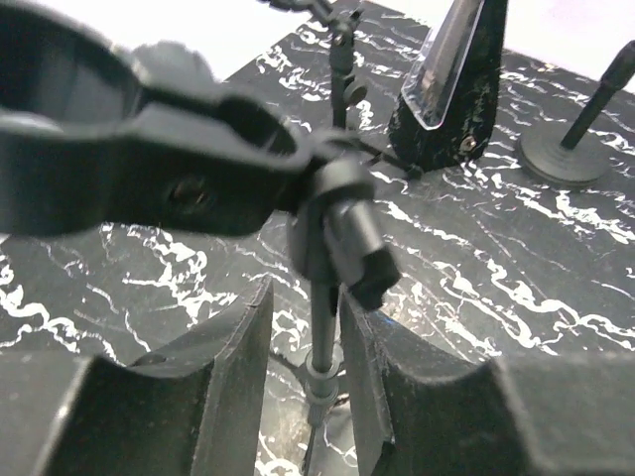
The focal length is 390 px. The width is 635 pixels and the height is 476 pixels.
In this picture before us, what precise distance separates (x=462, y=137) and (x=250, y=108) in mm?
445

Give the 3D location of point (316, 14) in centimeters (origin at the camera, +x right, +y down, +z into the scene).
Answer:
(0.5, -18.0, 30.5)

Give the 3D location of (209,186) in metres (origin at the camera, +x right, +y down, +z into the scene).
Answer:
(-0.016, -0.009, 0.063)

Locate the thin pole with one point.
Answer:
[319,328]

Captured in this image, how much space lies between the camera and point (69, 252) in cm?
44.2

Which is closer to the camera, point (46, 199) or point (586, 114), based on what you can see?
point (46, 199)

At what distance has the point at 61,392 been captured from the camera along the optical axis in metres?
0.03

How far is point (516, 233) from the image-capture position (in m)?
0.43

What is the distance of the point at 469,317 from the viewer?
1.264 feet

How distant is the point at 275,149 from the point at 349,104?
0.975ft

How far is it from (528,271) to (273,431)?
30.5cm

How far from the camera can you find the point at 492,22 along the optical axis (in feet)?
1.17

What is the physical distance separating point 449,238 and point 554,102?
296 millimetres

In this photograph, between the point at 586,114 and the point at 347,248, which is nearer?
the point at 347,248

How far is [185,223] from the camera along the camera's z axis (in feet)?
0.22

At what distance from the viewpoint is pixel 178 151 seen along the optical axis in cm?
5.7

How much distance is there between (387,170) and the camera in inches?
19.35

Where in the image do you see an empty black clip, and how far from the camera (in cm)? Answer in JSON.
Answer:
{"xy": [199, 169], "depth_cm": 6.0}

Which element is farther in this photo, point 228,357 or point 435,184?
point 435,184
